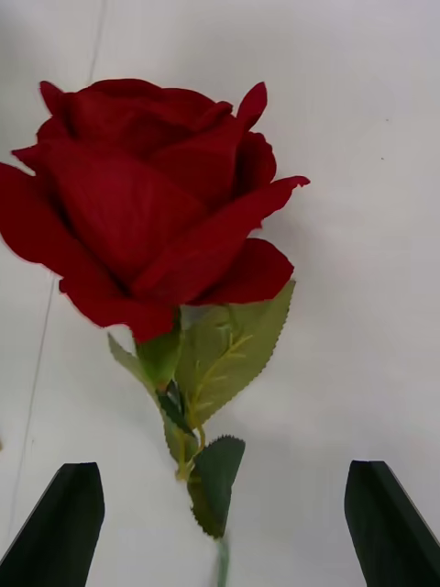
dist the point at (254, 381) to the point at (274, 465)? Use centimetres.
5.3
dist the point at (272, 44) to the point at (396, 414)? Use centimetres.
16.1
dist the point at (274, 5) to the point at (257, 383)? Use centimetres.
14.7
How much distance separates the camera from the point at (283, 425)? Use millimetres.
177
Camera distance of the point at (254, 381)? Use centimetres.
17.1
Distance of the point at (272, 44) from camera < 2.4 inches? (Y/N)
N
